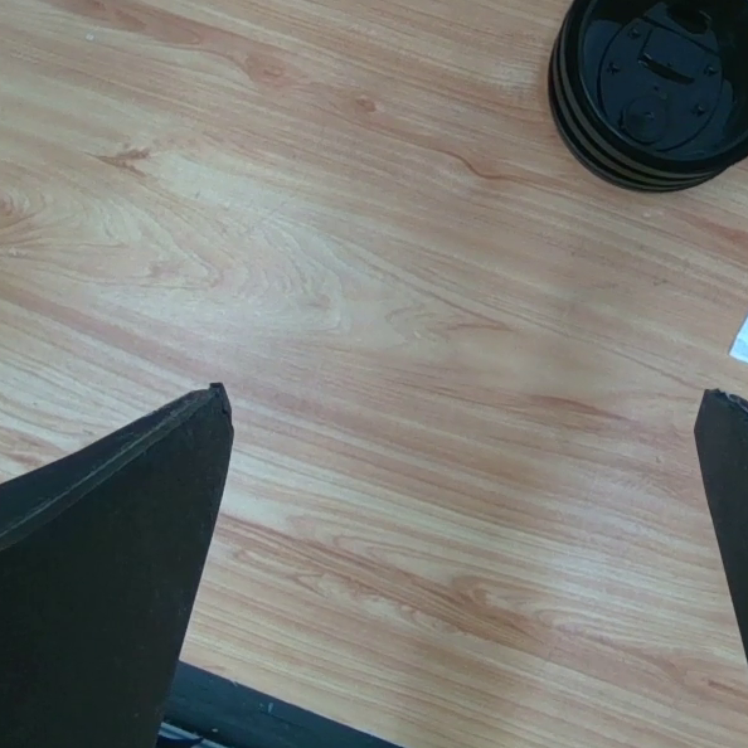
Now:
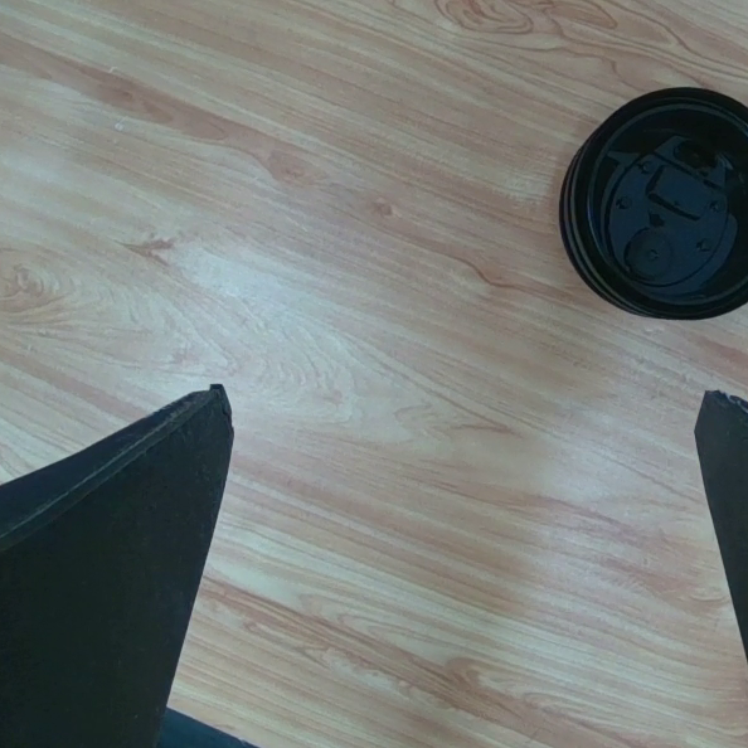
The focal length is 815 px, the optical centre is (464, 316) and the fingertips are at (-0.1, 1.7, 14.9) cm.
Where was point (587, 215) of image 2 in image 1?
[579, 84]
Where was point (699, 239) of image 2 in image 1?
[695, 102]
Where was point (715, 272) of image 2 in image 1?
[714, 137]
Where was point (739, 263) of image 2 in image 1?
[737, 124]
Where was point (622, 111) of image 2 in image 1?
out of view
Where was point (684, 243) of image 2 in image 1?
[680, 107]
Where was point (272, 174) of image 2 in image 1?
[250, 76]
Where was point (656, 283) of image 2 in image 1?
[653, 148]
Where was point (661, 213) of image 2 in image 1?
[654, 77]
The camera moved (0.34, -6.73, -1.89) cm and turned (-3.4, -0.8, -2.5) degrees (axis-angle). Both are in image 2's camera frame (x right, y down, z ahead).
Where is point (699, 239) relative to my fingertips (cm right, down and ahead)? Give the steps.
Match in image 1: (695, 102)
Lens distortion: small
Corrected for the turn = (695, 102) rotated by (3.4, 0.8, 2.5) degrees = (722, 59)
Parallax in y = 59 - 239 = -180 px
Pixels from centre = 59 - 316 = -257 px
Depth = (focal length * move down - pixels from centre * move ahead) / parallax = (815 * (-6.73) - (-257) * (-1.89)) / (-180) = (-5484.95 - 485.73) / (-180) = -5970.68 / (-180) = 33.2 cm
Right of the camera = (x - centre x) * depth / focal length = (699 - 464) * 33.2 / 815 = 9.6 cm
Down from the camera = (y - centre y) * depth / focal length = (239 - 316) * 33.2 / 815 = -3.1 cm
Offset = (right, down, depth) - fingertips = (9.6, -3.1, 33.2) - (-0.1, 1.7, 14.9) = (9.7, -4.8, 18.3) cm
If I closed now, would that point be between the fingertips? no
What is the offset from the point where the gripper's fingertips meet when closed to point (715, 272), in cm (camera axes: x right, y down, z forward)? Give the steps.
Match in image 1: (714, 137)
Lens distortion: small
Corrected for the turn = (714, 137) rotated by (3.4, 0.8, 2.5) degrees = (739, 96)
Parallax in y = 96 - 272 = -176 px
Pixels from centre = 96 - 316 = -220 px
Depth = (focal length * move down - pixels from centre * move ahead) / parallax = (815 * (-6.73) - (-220) * (-1.89)) / (-176) = (-5484.95 - 415.8) / (-176) = -5900.75 / (-176) = 33.5 cm
Right of the camera = (x - centre x) * depth / focal length = (715 - 464) * 33.5 / 815 = 10.3 cm
Down from the camera = (y - centre y) * depth / focal length = (272 - 316) * 33.5 / 815 = -1.8 cm
Offset = (right, down, depth) - fingertips = (10.3, -1.8, 33.5) - (-0.1, 1.7, 14.9) = (10.4, -3.5, 18.6) cm
If I closed now, would that point be between the fingertips? no
